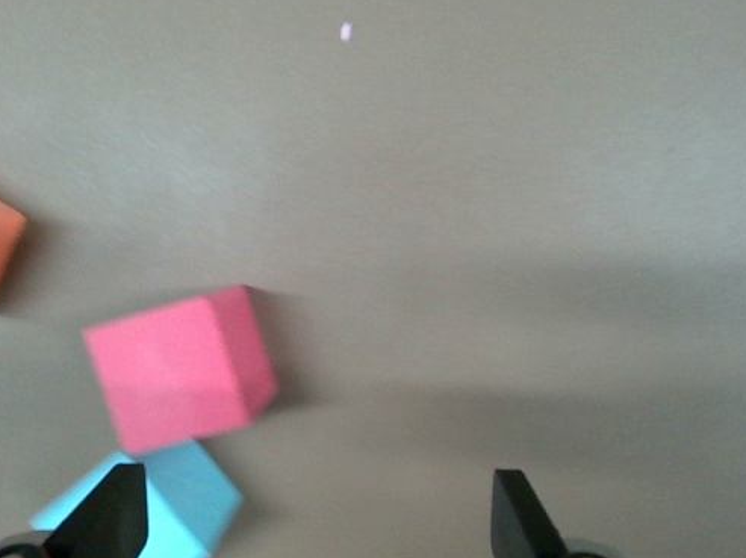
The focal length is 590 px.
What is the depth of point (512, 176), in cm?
29.9
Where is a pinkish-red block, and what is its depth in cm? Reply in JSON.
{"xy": [182, 368], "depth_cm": 25.8}
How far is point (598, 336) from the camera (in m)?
0.304
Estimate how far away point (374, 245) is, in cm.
30.7
